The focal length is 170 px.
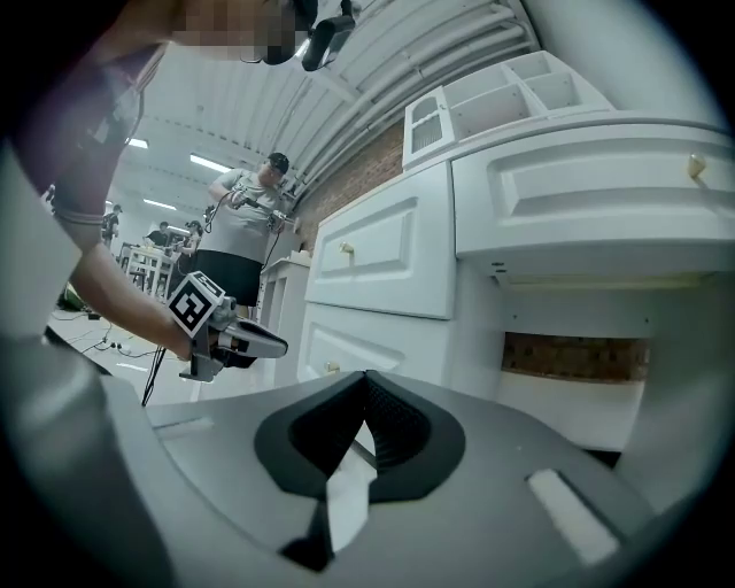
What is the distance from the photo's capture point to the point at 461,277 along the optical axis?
0.627 feet

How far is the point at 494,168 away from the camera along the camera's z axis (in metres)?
0.154

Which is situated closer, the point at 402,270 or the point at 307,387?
the point at 307,387

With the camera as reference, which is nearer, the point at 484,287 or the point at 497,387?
the point at 484,287

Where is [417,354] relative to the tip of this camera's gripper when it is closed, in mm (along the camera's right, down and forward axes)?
(67, 26, 96)

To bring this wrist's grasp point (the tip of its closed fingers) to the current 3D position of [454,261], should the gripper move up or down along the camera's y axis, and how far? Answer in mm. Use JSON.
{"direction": "up", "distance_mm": 87}

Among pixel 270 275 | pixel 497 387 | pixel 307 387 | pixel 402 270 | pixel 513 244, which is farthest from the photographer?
pixel 270 275

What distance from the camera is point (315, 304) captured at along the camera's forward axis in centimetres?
43.4

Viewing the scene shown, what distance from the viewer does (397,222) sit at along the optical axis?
25.7 centimetres

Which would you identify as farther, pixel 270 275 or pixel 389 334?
pixel 270 275

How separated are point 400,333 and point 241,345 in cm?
22.3

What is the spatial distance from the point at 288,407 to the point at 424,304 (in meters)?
0.174

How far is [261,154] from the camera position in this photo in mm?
2349

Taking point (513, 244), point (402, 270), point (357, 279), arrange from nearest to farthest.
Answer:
point (513, 244)
point (402, 270)
point (357, 279)

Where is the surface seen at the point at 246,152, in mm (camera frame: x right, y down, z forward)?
(-2122, -2411, 2185)

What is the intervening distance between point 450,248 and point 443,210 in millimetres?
53

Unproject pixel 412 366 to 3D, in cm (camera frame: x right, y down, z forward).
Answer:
(5.6, 9.6, 20.3)

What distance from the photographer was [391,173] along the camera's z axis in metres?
1.364

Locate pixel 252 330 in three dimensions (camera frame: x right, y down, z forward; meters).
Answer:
(-0.184, 0.063, 0.243)

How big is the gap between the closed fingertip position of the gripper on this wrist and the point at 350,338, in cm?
20.2

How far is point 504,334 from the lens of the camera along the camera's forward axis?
578 mm

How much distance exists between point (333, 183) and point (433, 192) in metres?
2.561

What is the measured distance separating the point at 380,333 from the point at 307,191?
11.885 ft

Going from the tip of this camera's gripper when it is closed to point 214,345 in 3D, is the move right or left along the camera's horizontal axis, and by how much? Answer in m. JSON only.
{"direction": "left", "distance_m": 0.218}

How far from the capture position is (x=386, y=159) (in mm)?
1457

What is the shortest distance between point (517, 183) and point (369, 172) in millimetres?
1871

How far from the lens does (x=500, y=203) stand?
0.151 m
